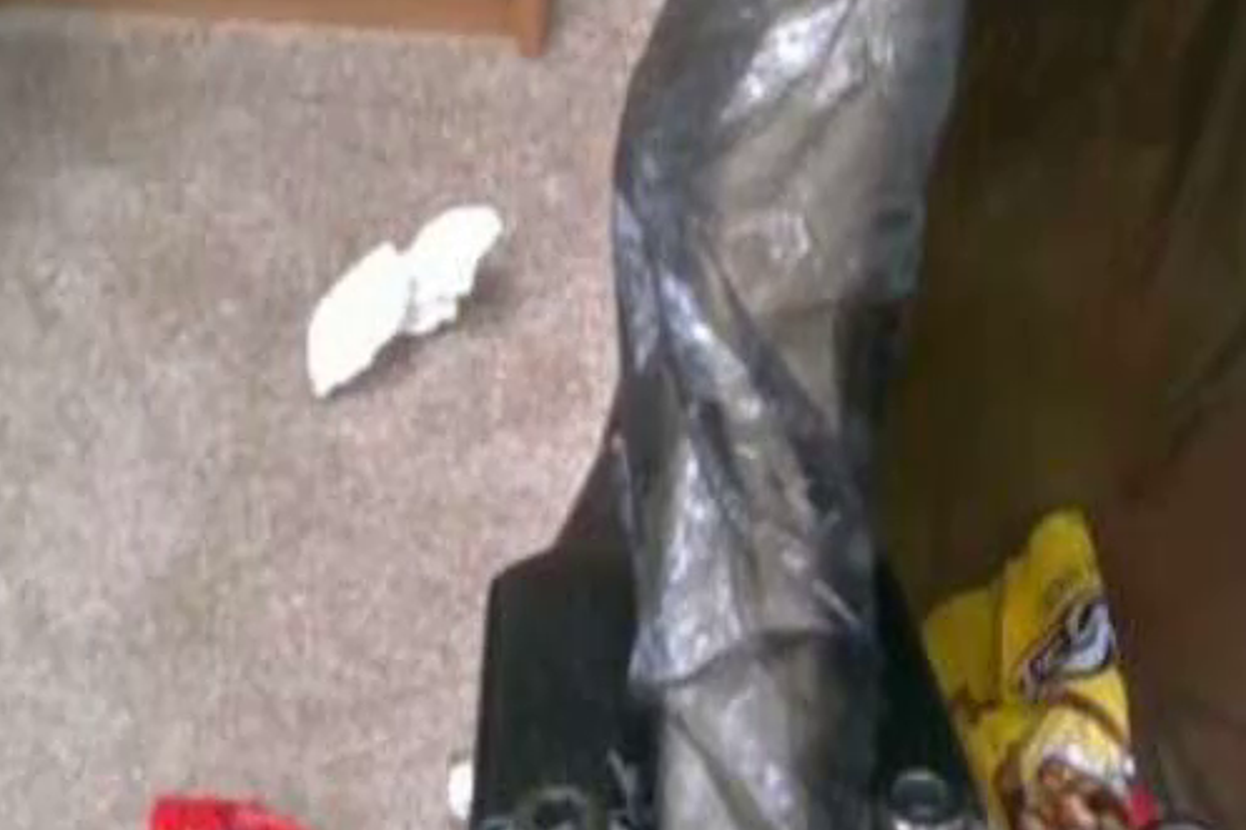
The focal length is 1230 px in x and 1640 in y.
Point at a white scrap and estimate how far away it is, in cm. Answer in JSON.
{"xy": [394, 294], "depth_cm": 64.7}
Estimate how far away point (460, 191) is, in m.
0.715
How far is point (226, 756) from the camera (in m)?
0.550
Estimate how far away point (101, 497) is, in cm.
62.3
